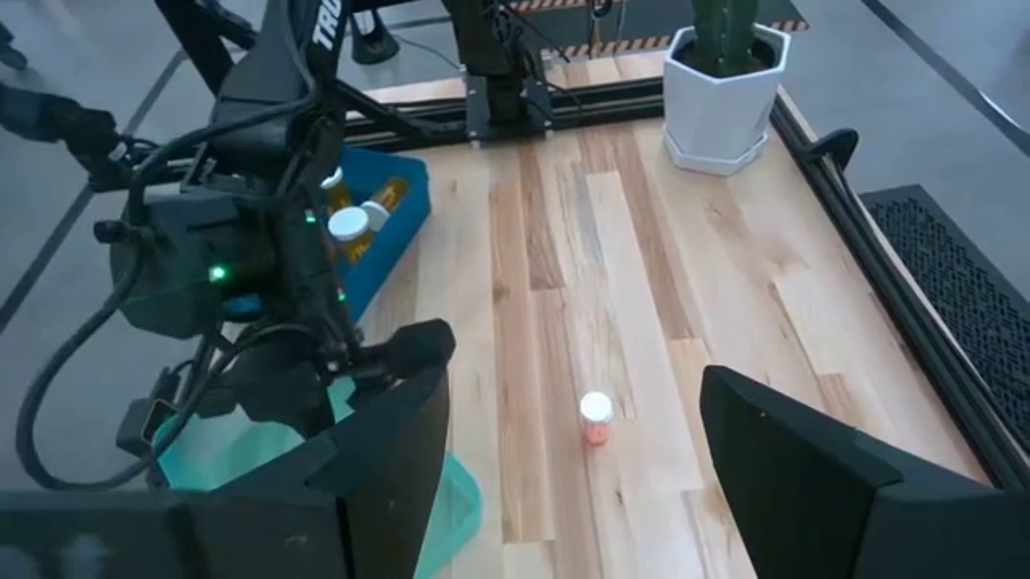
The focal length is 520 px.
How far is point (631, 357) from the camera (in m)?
0.533
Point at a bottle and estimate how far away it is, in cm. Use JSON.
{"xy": [348, 222], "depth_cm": 60.1}
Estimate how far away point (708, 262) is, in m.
0.598
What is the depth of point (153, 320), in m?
0.289
